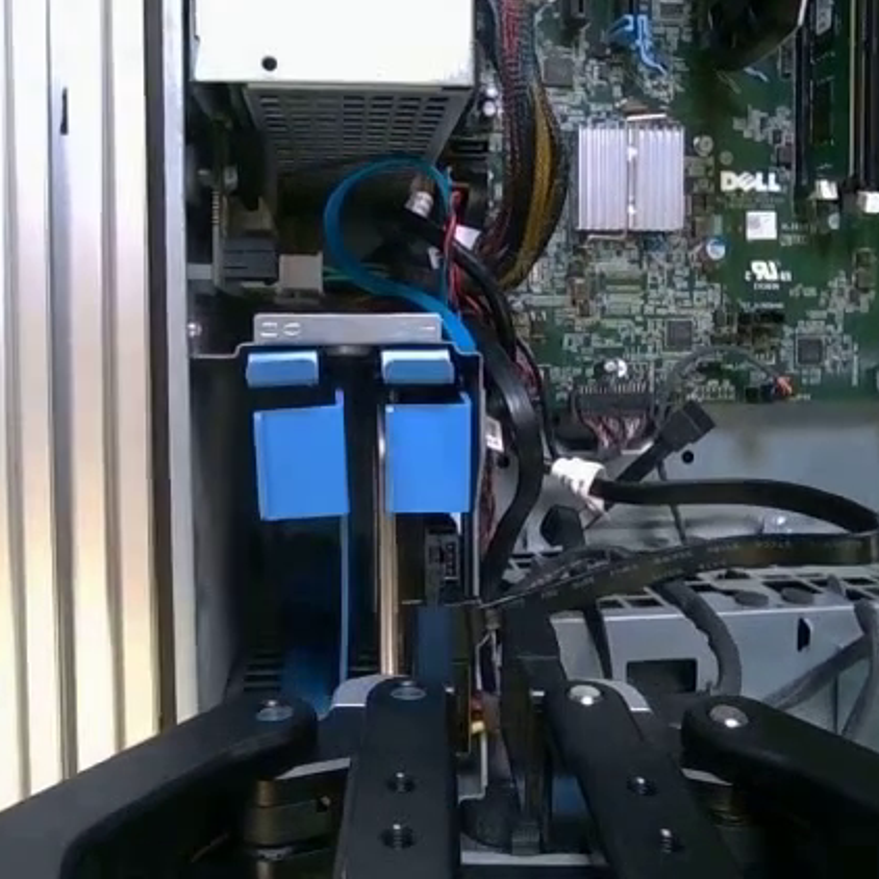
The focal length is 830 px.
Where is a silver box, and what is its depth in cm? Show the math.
Location: (630, 161)
Edge pixels: (632, 123), (632, 230)
Size in pixels = 230 − 123 = 107 px
Physical size ≈ 4.2 cm
Distance = focal length × physical size / size in pixels = 830 × 4.2 / 107 = 32.6 cm
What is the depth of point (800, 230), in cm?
34.2
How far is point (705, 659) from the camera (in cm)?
26.6
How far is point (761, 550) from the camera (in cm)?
19.4
